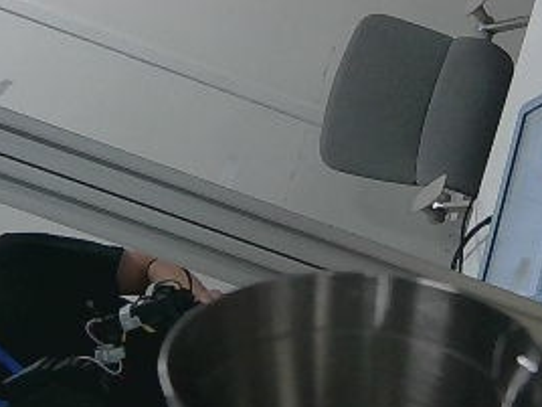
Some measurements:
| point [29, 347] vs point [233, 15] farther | point [233, 15] |
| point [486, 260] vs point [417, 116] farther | point [417, 116] |
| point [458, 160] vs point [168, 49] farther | point [168, 49] |
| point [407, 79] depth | 2.39 m |
